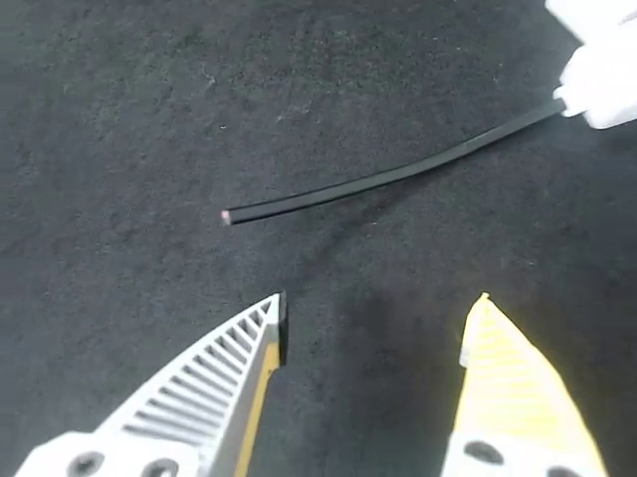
**Question:** Between the point at (144,96) and the point at (334,436), which is at greater depth?
**Answer:** the point at (144,96)

**Question:** distance camera the black cloth table located at (149,118)
Answer in mm.
**Answer:** ~192 millimetres

**Question:** What's the distance to the point at (183,401) from the camera position, in mm?
**Answer:** ~89 millimetres

**Question:** What's the depth of the point at (449,177) in this frame, in mm?
**Answer:** ~168 millimetres

**Question:** What is the true 3D distance from the point at (144,96) to the black cloth table located at (149,118), in mm?
**Answer:** ~11 millimetres

